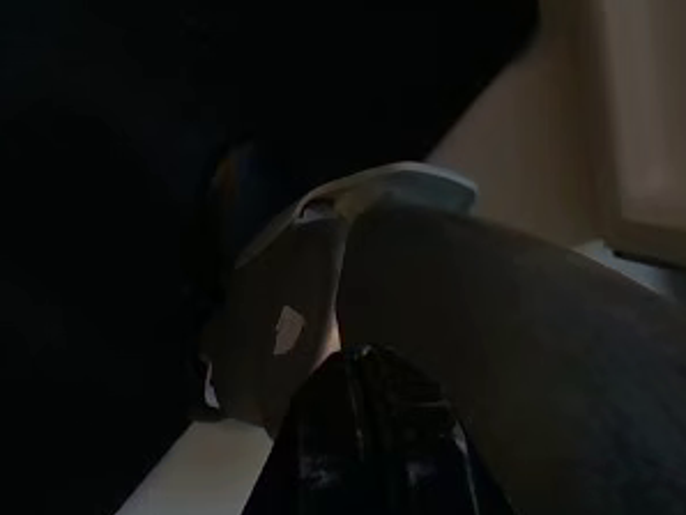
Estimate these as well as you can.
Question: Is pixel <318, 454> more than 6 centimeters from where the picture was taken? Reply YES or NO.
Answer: YES

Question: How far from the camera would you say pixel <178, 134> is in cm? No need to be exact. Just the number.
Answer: 60

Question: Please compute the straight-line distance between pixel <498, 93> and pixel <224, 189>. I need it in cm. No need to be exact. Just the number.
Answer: 21

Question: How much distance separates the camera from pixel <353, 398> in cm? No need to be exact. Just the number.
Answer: 9

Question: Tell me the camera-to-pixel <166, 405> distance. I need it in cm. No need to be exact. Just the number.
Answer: 61

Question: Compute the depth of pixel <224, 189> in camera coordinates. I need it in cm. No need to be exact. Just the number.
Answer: 59

